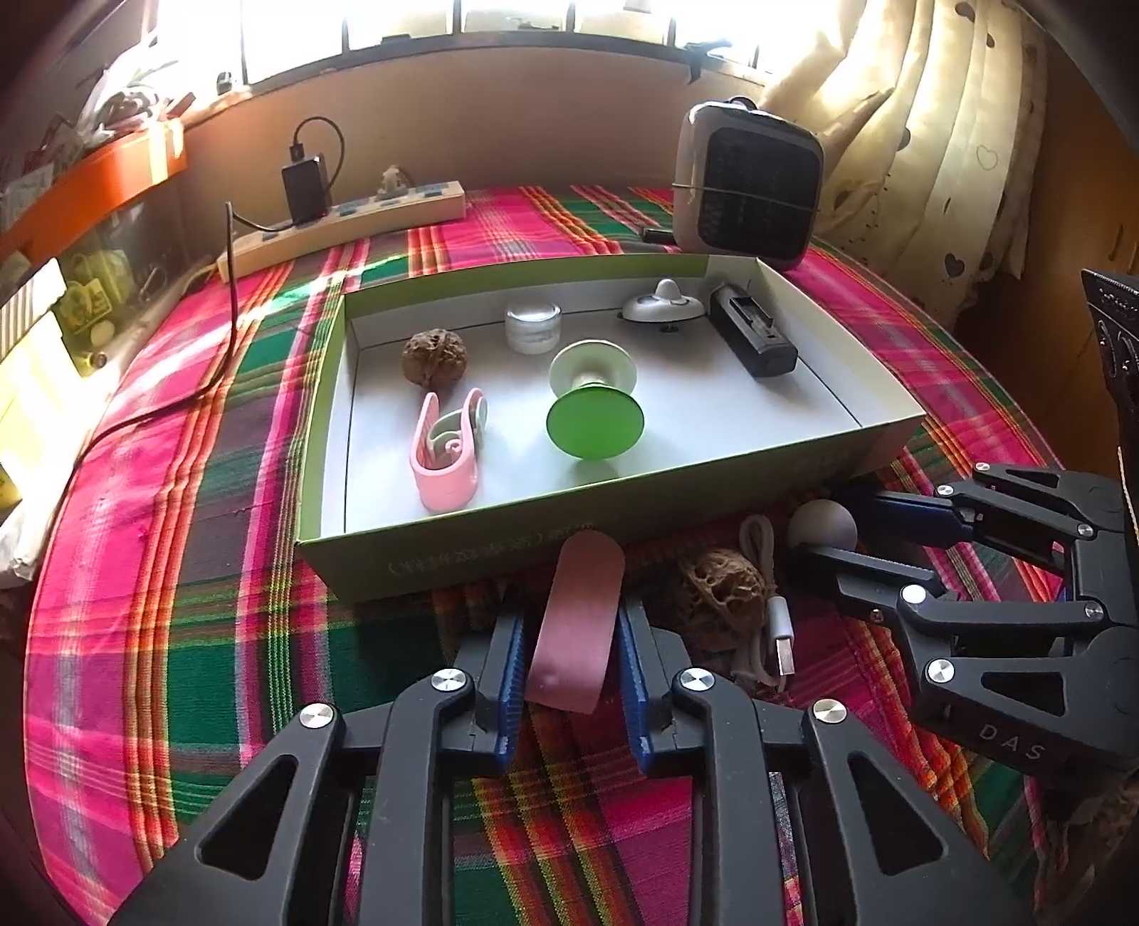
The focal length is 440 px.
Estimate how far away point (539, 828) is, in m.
0.09
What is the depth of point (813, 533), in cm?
12.8
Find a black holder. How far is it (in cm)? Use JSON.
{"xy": [754, 331], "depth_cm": 19.9}
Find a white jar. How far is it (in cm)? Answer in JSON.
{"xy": [533, 324], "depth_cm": 19.0}
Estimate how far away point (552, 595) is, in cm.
10.5
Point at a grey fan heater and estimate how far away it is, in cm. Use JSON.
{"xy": [747, 189], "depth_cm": 24.6}
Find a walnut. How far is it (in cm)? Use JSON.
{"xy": [434, 356], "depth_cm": 16.5}
